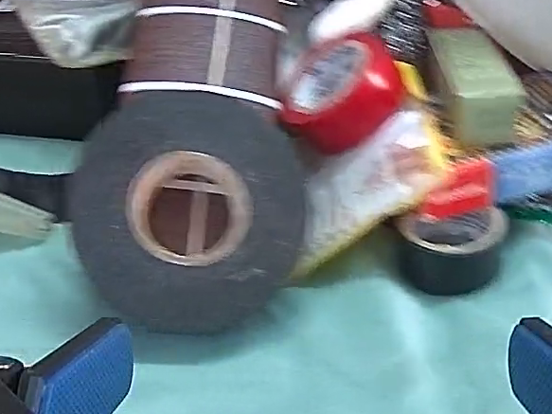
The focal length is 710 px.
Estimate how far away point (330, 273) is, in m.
0.245
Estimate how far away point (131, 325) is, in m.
0.221
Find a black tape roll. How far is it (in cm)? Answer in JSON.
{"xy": [188, 191], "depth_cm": 22.7}
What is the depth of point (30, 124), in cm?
31.6
